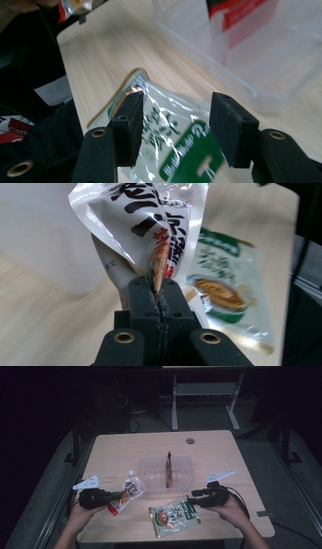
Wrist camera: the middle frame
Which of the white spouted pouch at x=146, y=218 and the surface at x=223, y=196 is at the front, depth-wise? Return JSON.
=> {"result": "white spouted pouch at x=146, y=218"}
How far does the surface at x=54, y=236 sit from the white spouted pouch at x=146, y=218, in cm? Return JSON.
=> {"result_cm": 9.1}
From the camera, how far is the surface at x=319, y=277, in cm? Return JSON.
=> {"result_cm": 153.6}
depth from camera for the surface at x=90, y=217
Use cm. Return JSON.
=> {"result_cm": 12.4}
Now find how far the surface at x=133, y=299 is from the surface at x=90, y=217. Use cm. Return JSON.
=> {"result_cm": 5.6}
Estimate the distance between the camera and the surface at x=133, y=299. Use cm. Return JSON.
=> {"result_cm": 9.1}
